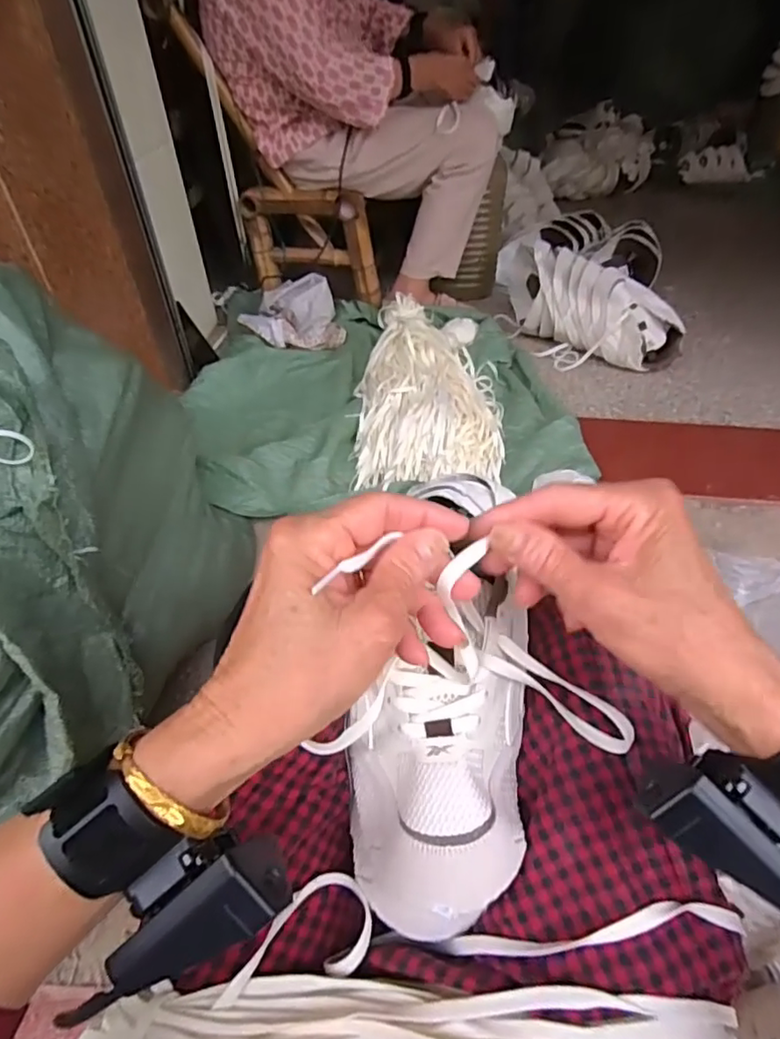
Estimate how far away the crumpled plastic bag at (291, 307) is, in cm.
132.0
